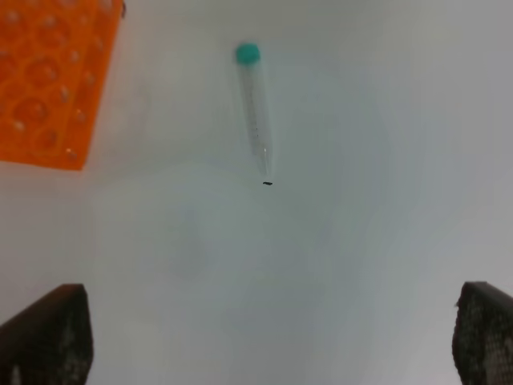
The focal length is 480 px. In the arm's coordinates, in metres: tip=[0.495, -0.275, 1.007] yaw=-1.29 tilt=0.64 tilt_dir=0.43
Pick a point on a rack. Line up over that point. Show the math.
Rack: pixel (47, 79)
Spot straight below the gripper: (297, 315)
Gap right in the image ~ -0.191 m
Gap up in the image ~ 0.182 m
Image right, in the arm's axes = (cos(yaw), sin(yaw)) = (cos(-1.29), sin(-1.29)) = (0.277, -0.961)
Image up, in the arm's axes = (-sin(yaw), cos(yaw)) = (0.961, 0.277)
Move = gap right * image right + gap up * image up = -0.191 * (0.277, -0.961) + 0.182 * (0.961, 0.277) = (0.122, 0.234) m
Target = tip + move = (0.495, -0.275) + (0.122, 0.234) = (0.617, -0.041) m
Distance to move = sqrt(0.122**2 + 0.234**2) = 0.264 m
Lined up before moving (within 0.02 m)? 0.264 >= 0.02, so no
